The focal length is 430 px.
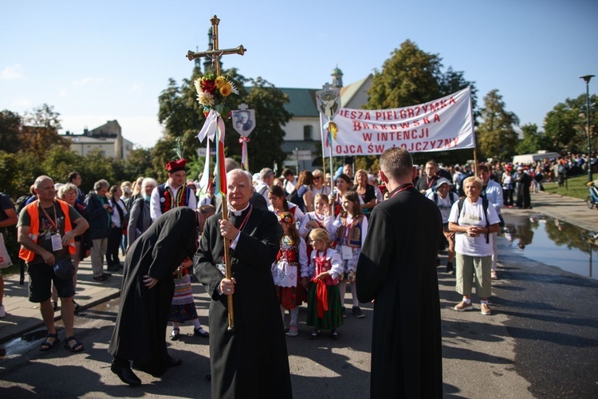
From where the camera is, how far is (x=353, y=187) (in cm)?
918

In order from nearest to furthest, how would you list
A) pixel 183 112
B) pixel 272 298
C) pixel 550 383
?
1. pixel 272 298
2. pixel 550 383
3. pixel 183 112

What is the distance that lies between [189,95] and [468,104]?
2958 cm

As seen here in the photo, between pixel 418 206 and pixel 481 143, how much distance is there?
5784 cm

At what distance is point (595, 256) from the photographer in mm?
9555

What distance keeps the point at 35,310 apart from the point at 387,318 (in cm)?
626

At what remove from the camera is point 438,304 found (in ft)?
9.98

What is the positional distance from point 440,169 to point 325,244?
452 centimetres

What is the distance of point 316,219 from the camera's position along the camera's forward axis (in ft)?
21.4

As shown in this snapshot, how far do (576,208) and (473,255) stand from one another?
14.9 m

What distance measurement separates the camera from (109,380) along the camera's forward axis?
4.42m

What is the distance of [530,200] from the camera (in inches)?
834

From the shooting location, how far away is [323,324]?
17.6 feet

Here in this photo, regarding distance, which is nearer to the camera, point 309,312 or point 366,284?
point 366,284

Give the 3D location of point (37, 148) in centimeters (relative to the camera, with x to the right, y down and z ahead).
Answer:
(-2738, -531, 4491)

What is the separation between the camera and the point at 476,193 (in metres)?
6.25

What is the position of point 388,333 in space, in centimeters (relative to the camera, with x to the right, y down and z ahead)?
(60, 89, 284)

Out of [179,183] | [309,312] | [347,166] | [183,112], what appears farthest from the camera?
[183,112]

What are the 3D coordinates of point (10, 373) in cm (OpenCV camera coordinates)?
(-312, 187, 463)

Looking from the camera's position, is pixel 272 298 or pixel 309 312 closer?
pixel 272 298

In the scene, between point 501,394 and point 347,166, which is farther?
point 347,166

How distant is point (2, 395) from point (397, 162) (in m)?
4.30

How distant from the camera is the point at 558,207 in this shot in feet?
62.1
